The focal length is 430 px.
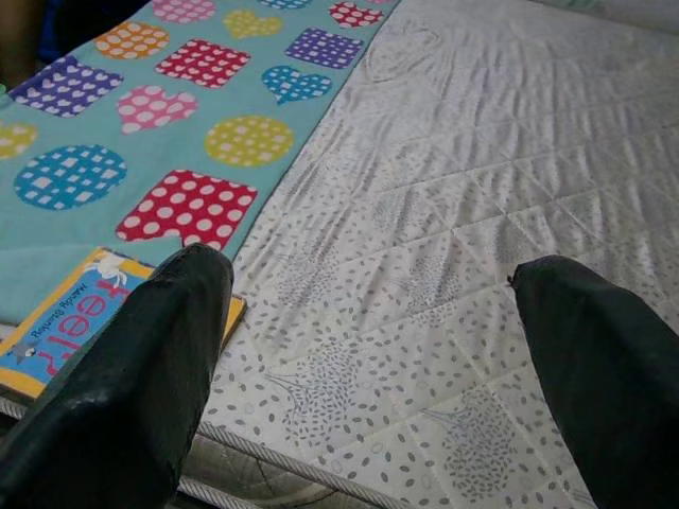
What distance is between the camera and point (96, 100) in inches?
27.22

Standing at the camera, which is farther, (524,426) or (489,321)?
(489,321)

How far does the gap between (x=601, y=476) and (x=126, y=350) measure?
0.077 m

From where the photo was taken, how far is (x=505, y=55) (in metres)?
0.947

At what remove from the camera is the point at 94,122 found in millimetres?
654

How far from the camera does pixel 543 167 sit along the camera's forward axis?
2.289ft

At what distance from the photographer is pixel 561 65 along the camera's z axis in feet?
3.119

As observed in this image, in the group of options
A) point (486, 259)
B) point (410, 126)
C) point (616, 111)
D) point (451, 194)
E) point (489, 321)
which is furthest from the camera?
point (616, 111)

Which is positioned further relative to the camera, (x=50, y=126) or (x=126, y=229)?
(x=50, y=126)

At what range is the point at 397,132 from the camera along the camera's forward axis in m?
0.715

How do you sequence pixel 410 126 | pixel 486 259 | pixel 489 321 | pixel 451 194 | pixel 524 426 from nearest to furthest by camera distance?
pixel 524 426 → pixel 489 321 → pixel 486 259 → pixel 451 194 → pixel 410 126

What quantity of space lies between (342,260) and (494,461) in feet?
0.871

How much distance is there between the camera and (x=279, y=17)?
3.057ft

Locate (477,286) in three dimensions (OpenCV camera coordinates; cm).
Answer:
(16.8, 4.3, 52.6)

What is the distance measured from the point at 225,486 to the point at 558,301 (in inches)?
15.85

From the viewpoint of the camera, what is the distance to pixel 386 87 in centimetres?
80.4

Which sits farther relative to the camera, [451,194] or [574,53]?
[574,53]

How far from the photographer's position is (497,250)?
0.568 metres

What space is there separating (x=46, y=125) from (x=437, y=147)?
593 mm

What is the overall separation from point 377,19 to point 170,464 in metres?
1.082

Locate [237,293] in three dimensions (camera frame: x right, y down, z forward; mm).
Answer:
(-114, 47, 487)

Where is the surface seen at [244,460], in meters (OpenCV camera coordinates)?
(-0.084, 0.186, 0.385)

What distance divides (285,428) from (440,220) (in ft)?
1.114
